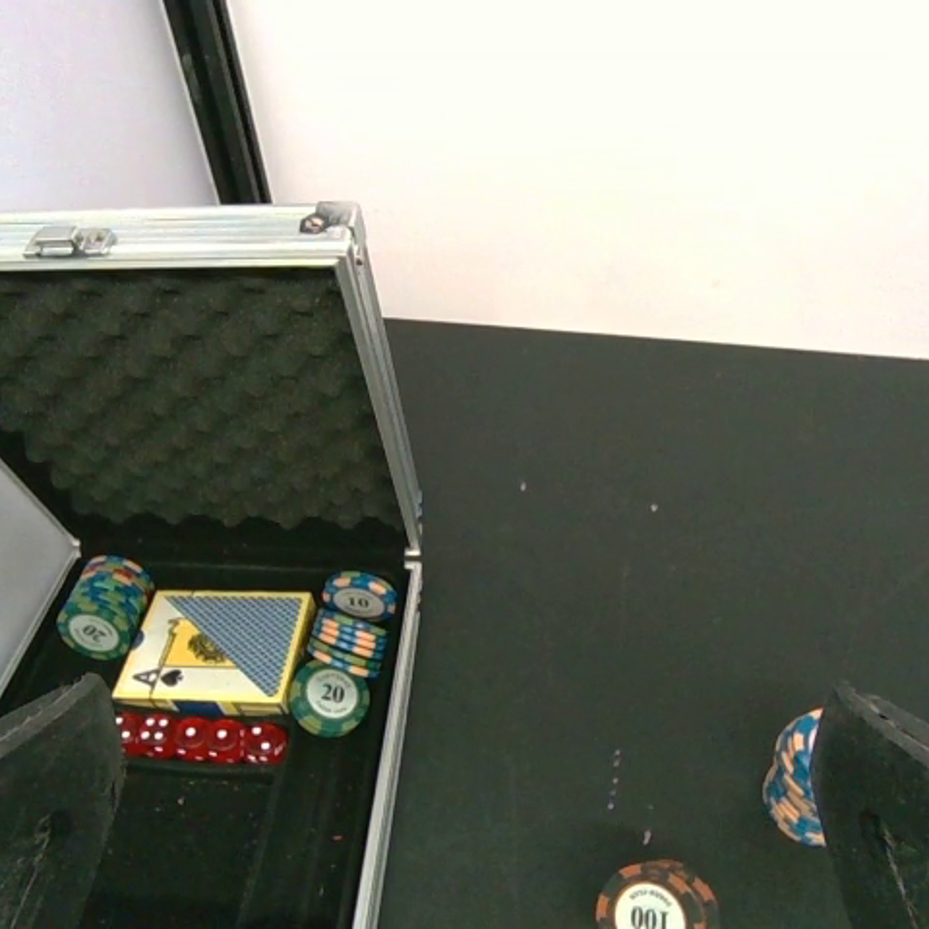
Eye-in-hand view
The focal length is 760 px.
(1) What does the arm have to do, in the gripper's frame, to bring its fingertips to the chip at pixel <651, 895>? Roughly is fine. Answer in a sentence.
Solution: Shift 0.07 m right, 0.20 m down and 0.12 m forward.
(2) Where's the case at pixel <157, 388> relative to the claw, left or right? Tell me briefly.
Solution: Easy: left.
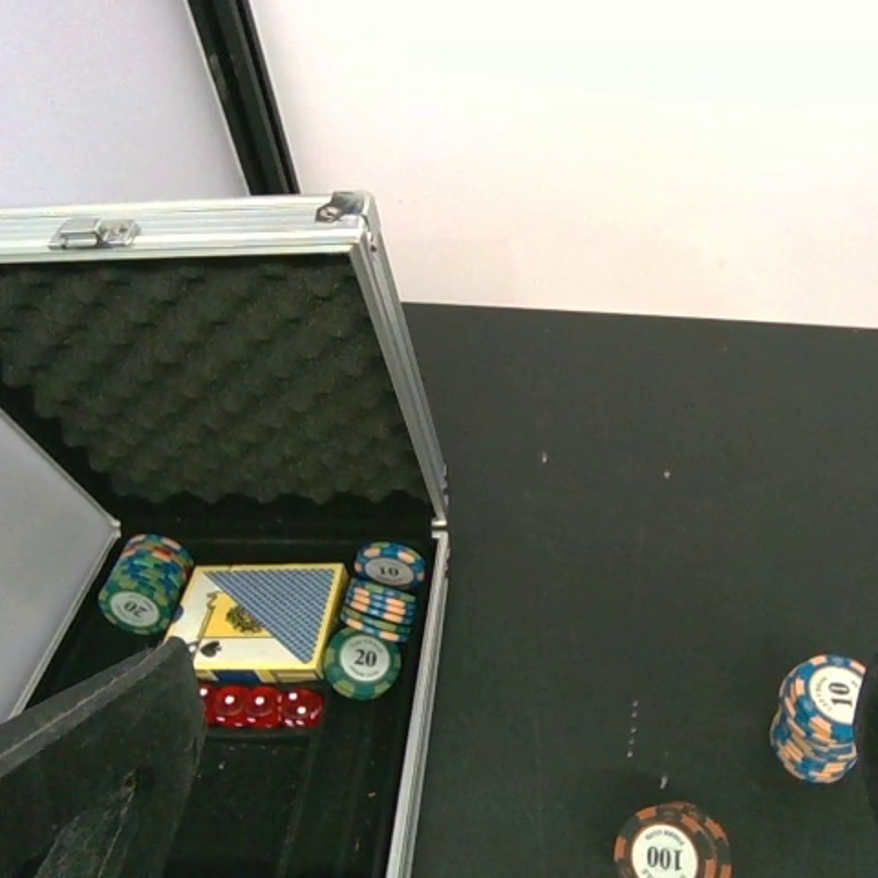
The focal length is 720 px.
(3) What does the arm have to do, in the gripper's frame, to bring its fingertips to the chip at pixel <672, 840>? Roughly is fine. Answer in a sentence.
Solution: Shift 0.06 m right, 0.20 m down and 0.12 m forward.
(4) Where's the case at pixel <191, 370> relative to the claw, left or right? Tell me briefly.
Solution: Easy: left.
